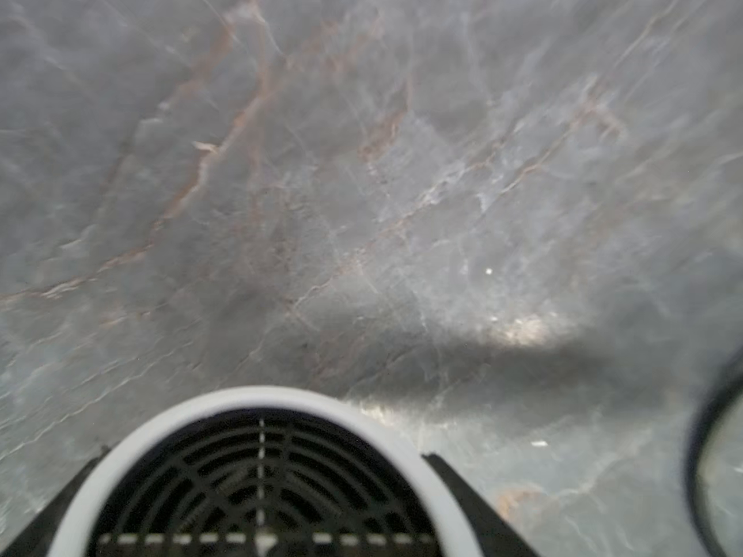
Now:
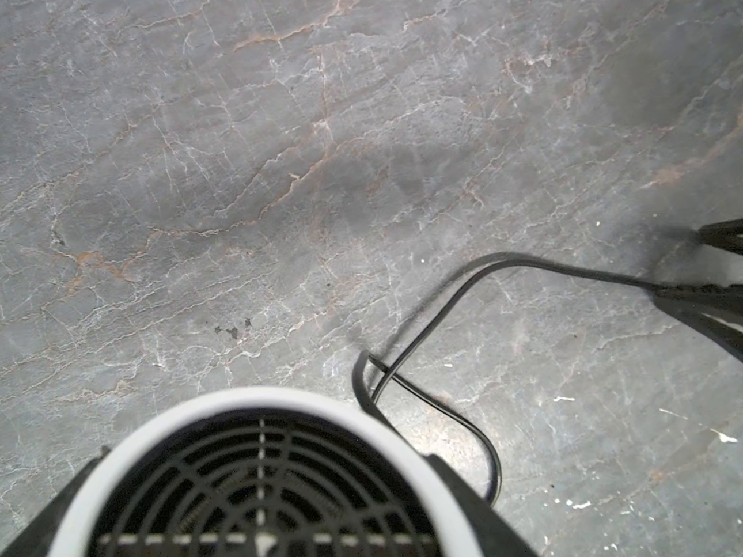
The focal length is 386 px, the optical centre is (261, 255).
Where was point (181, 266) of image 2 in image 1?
[27, 356]
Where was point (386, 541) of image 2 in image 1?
on the gripper
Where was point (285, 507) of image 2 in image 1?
on the gripper
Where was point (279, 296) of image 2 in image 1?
[214, 378]
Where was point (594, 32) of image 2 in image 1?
out of view
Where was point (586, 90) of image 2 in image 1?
out of view
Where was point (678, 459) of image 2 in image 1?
out of view
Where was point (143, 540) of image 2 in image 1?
on the gripper
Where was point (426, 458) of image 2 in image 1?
on the gripper
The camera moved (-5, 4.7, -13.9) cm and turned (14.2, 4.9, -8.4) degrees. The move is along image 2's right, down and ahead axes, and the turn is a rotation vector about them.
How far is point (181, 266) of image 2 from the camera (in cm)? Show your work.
In image 1: (27, 356)
Lens distortion: small
Without the rotation = (27, 356) rotated by (-14.2, -4.9, 8.4) degrees = (-69, 432)
Disparity in x = -69 - 181 = -250 px
Pixels from centre = -69 - 261 = -330 px
Depth = (focal length * move right - pixels from centre * move ahead) / disparity = (386 * (-5) - (-330) * (-13.9)) / (-250) = (-1930 - 4587) / (-250) = -6517 / (-250) = 26.1 cm
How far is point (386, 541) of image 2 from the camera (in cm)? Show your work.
In image 1: it moves with the camera, so can't triangulate
Estimated depth: about 6.2 cm
